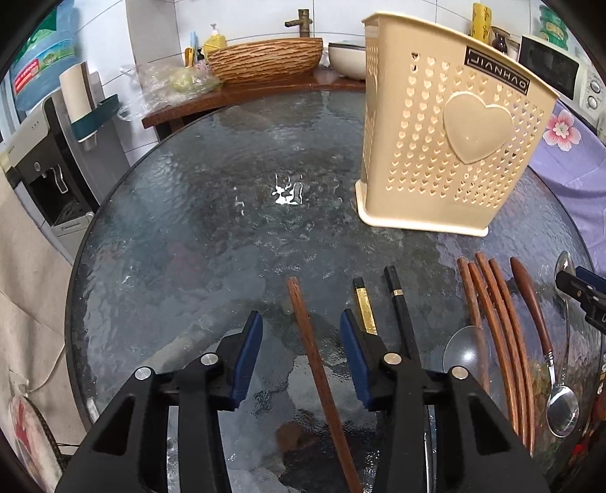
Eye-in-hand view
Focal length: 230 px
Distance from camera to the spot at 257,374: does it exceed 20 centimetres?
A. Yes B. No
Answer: B
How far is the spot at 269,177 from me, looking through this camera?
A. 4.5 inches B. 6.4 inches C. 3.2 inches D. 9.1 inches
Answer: D
